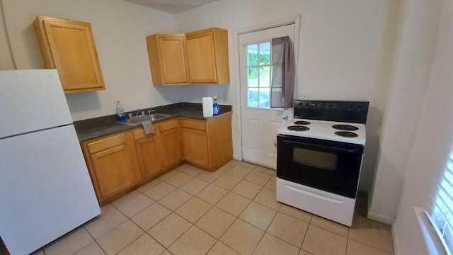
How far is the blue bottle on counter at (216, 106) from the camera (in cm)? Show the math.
Edge pixels: (216, 94), (217, 115)
Actual size ≈ 30.5 cm
Size in pixels = √((217 - 216)² + (115 - 94)²) = 21 px
Focal length ≈ 180 px
Distance from the camera = focal length × actual size / size in pixels = 180 × 30.5 / 21 = 261.4 cm
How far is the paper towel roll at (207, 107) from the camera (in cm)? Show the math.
Edge pixels: (207, 96), (208, 117)
Actual size ≈ 29.6 cm
Size in pixels = √((208 - 207)² + (117 - 96)²) = 21 px
Distance from the camera = focal length × actual size / size in pixels = 180 × 29.6 / 21 = 253.7 cm
